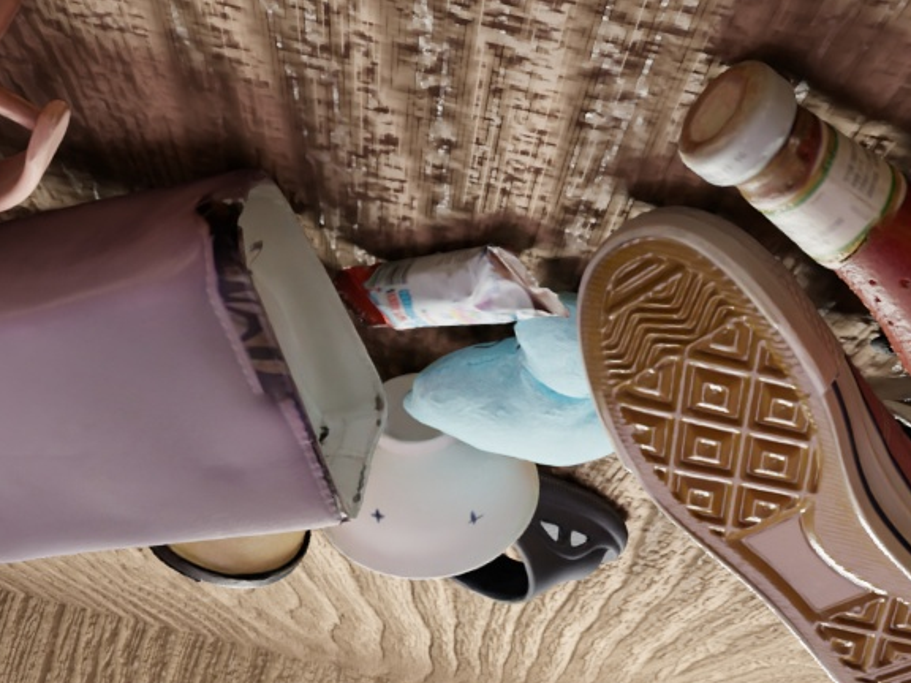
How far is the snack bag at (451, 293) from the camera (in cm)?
59.3
